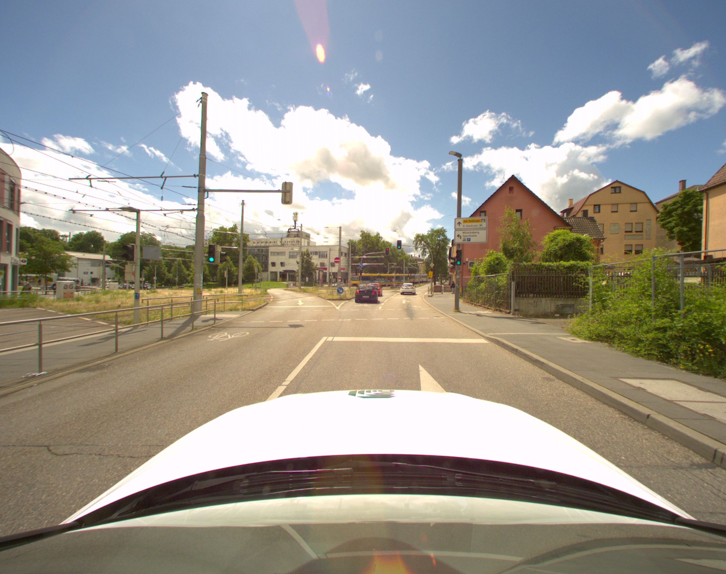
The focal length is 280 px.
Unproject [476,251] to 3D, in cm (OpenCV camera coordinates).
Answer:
(1054, -331, 2603)

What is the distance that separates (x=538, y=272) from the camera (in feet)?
42.3

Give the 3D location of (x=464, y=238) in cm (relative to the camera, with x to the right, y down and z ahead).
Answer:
(523, -246, 1441)

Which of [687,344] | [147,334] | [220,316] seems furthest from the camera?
[220,316]

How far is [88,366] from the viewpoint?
5.32m

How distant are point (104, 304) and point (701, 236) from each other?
183 feet

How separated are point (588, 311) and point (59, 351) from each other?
13470mm

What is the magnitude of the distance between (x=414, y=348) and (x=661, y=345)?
458cm

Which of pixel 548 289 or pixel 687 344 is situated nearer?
pixel 687 344

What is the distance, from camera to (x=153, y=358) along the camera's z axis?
19.3 feet

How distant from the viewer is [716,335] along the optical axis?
430cm

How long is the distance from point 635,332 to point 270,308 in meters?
15.6

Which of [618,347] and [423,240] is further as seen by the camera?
[423,240]

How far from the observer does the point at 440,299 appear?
2524 cm

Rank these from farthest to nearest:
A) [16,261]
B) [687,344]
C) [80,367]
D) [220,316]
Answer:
[16,261], [220,316], [80,367], [687,344]

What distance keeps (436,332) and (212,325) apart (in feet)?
25.5

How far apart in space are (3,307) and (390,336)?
2193 cm

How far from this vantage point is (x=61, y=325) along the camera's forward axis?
10.3 metres

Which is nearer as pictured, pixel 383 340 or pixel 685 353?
pixel 685 353

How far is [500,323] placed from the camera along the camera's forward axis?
1036 cm

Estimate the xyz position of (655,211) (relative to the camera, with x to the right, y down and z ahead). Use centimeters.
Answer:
(4196, -1061, 3952)

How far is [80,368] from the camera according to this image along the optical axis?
17.1 feet

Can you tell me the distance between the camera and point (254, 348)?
264 inches
